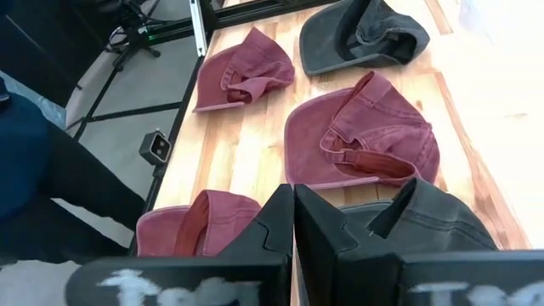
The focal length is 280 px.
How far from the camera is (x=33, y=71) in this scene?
2.15m

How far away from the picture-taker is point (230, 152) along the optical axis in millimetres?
495

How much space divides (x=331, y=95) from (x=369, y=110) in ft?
0.20

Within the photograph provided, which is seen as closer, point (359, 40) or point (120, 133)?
point (359, 40)

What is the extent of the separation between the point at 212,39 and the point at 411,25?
49.0 centimetres

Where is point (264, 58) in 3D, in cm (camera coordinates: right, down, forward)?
(-1.3, -19.6, 57.7)

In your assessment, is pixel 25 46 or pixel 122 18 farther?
pixel 25 46

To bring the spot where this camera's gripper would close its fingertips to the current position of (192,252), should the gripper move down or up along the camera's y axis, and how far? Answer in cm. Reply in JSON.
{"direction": "down", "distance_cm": 12.1}

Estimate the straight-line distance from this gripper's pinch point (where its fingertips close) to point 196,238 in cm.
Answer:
31.3

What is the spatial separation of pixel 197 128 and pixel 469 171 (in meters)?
0.46

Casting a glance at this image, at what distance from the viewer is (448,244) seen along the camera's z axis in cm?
25.9

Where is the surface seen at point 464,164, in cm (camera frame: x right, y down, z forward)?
(25.8, 1.7, 36.6)

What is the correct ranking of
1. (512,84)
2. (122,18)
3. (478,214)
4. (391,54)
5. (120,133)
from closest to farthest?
1. (478,214)
2. (512,84)
3. (391,54)
4. (122,18)
5. (120,133)

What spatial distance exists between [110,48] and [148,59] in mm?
667

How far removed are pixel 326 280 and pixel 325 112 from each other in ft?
1.25

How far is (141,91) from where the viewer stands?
2292 mm

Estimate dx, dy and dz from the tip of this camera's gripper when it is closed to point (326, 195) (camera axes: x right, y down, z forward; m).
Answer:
(0.069, 0.044, 0.287)

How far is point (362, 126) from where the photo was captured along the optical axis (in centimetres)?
41.0

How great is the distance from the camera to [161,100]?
2.13 metres

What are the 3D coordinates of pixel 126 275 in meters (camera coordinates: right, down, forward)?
(-0.018, 0.015, 0.034)

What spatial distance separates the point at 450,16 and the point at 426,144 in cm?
33.3

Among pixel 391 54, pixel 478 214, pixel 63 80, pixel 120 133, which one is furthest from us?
pixel 63 80

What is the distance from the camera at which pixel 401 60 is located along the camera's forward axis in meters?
0.49

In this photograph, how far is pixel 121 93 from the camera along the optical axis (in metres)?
2.36

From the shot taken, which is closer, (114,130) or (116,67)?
(114,130)

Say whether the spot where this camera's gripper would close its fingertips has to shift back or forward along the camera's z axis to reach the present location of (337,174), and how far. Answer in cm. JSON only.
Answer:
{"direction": "forward", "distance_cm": 29.0}

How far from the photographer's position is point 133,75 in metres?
2.48
